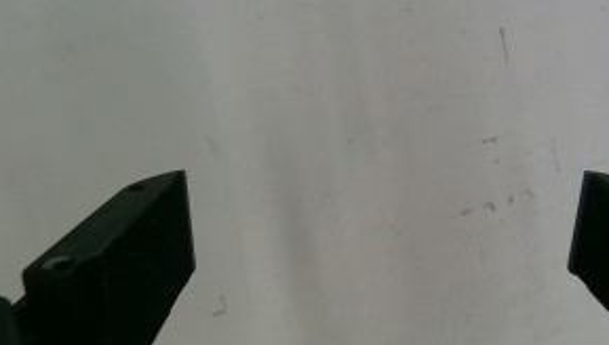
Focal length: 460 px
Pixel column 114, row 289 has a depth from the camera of 71 mm.
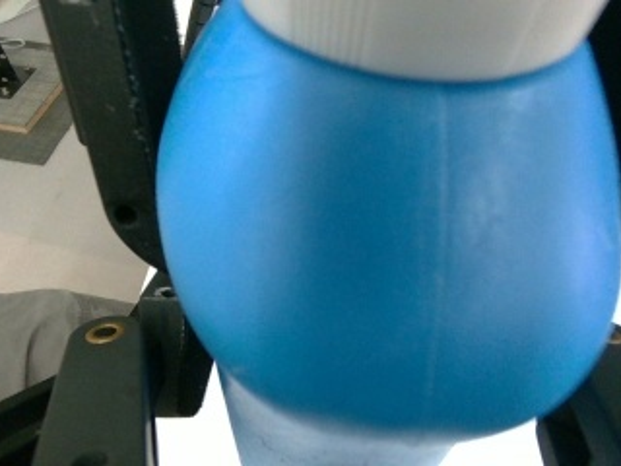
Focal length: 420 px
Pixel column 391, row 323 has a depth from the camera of 54 mm.
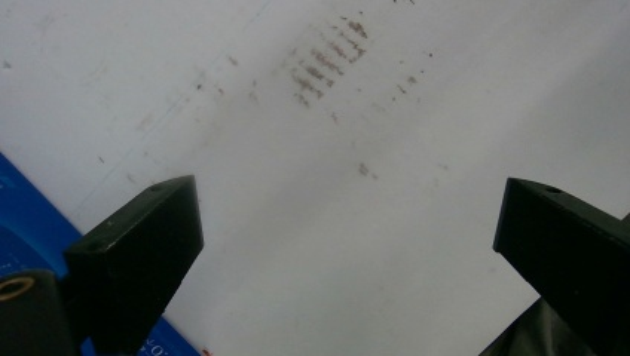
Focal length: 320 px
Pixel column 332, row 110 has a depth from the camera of 240 mm.
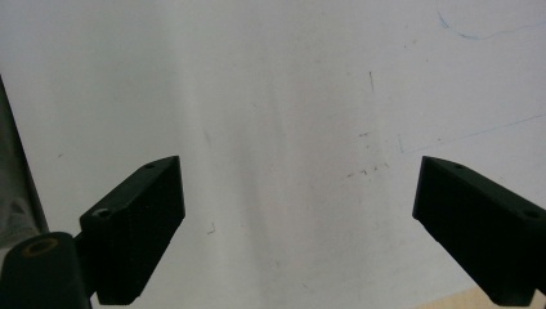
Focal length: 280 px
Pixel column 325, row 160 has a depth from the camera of 203 mm.
